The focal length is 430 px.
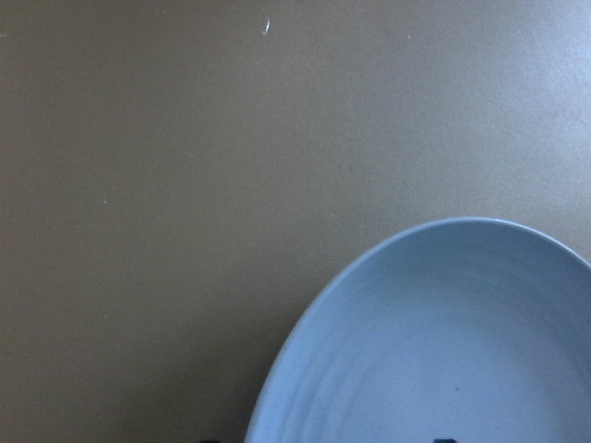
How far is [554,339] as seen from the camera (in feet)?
0.68

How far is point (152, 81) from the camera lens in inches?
7.01

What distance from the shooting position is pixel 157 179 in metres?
0.17

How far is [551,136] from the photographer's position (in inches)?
10.55

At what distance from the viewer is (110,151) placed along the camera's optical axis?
166mm

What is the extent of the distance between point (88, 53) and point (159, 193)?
6.3 centimetres

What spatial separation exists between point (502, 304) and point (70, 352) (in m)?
0.18

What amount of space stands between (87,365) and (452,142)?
203 mm

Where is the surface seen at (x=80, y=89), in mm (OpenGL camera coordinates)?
(-84, 52, -167)

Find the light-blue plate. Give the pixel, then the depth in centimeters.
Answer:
[443, 351], 19.1 centimeters

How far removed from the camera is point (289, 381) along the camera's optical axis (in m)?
0.16

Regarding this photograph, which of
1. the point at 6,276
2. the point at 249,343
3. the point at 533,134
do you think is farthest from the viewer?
the point at 533,134

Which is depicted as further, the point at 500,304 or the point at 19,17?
the point at 500,304

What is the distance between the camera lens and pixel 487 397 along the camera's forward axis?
0.19 m

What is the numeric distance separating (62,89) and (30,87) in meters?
0.01

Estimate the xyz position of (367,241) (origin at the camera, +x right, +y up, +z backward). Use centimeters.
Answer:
(3.4, -0.8, -20.1)

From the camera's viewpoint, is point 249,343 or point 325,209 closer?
point 249,343

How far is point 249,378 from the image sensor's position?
16.7 centimetres
